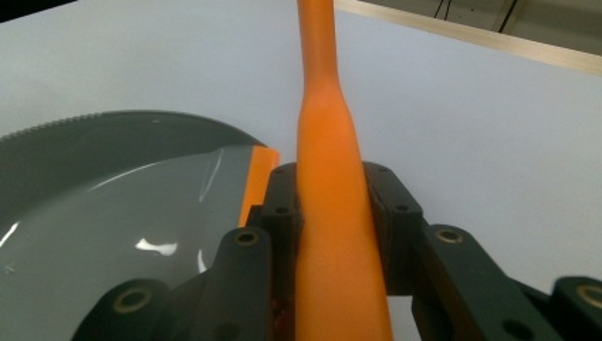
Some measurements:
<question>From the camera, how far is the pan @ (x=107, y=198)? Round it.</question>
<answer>about 17 cm</answer>
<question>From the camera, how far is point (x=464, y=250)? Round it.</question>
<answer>about 6 cm</answer>
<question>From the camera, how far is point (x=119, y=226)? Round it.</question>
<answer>about 16 cm</answer>
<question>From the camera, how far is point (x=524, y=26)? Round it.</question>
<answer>about 113 cm</answer>
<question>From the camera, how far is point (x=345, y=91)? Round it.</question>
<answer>about 25 cm</answer>
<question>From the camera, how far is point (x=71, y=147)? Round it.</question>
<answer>about 17 cm</answer>
